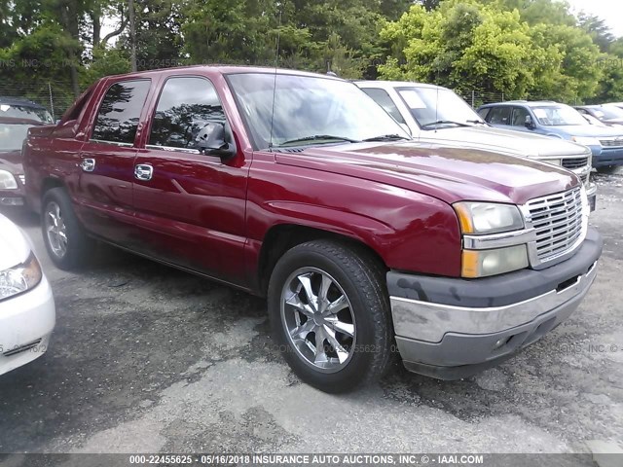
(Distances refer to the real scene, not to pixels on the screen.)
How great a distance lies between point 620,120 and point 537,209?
16063 millimetres

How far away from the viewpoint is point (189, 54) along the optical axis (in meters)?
20.1

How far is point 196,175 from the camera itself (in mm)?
3367

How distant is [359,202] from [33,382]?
2.15 meters

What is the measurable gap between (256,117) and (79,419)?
6.52 ft

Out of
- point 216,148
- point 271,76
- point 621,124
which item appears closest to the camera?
point 216,148

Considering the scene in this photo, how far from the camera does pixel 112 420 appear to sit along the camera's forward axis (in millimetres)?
2633

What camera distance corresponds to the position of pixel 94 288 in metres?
4.51

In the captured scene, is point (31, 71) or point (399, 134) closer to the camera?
point (399, 134)

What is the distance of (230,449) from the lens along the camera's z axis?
2404 mm

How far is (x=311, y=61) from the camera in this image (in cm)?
2100

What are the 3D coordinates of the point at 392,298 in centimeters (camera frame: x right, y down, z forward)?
(39, 31, 246)

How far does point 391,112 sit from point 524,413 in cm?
493

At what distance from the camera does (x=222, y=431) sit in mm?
2537

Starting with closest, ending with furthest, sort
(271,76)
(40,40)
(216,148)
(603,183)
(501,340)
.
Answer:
1. (501,340)
2. (216,148)
3. (271,76)
4. (603,183)
5. (40,40)

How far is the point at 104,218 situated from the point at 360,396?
2.65m

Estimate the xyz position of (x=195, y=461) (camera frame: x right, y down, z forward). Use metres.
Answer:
(-0.52, 1.03, 2.34)

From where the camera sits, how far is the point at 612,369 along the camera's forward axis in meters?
3.10

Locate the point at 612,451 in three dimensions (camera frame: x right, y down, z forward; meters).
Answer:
(1.38, 1.00, 2.38)

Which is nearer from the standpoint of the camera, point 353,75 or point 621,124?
point 621,124

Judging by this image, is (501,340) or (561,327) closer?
(501,340)

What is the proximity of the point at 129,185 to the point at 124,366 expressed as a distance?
140 cm

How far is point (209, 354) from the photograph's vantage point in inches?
130
